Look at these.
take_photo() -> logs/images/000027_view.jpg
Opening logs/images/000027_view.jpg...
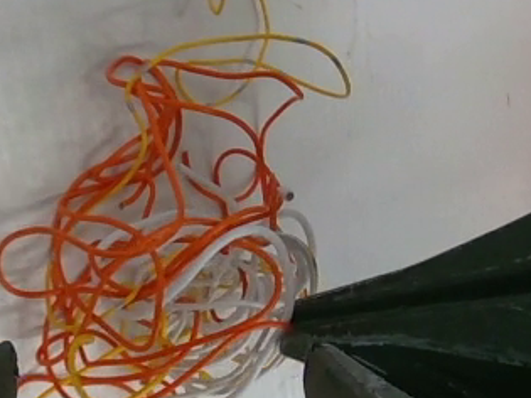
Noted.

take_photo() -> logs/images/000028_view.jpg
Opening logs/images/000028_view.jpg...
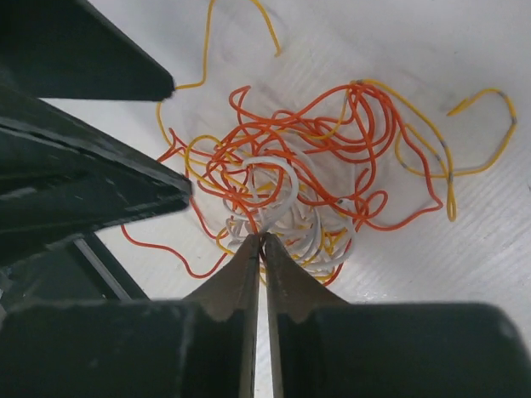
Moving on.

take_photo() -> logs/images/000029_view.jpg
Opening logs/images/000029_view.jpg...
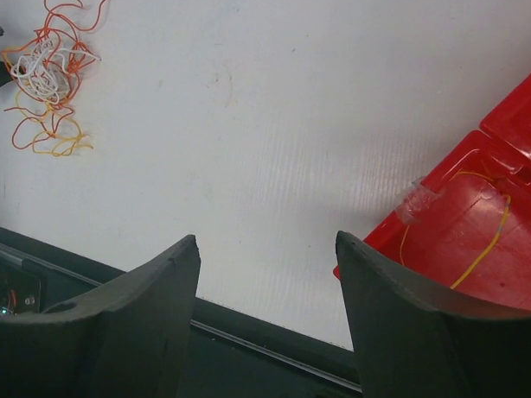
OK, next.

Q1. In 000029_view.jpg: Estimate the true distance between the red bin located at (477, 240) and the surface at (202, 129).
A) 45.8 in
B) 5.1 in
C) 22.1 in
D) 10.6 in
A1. D

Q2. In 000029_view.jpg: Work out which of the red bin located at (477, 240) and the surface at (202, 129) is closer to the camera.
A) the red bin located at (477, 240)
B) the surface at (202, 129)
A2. A

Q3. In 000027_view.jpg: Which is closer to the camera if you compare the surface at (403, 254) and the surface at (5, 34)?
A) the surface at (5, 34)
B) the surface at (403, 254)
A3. A

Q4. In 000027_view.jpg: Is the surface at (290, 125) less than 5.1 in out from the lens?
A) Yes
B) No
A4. B

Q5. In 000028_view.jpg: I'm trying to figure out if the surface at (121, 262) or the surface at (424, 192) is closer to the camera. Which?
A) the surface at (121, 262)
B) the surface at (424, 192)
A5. B

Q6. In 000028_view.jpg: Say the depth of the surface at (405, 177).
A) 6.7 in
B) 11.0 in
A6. A

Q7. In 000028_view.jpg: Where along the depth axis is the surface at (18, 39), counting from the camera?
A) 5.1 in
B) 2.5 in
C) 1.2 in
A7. A

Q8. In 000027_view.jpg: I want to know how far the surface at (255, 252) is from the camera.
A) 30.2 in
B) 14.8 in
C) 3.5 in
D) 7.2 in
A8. D

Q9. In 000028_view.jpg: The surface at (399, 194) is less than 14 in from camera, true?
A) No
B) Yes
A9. B

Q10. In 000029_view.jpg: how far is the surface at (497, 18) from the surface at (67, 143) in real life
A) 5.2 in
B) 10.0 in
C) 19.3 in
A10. C

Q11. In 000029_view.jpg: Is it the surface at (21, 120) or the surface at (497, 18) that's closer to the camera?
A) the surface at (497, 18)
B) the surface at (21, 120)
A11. A

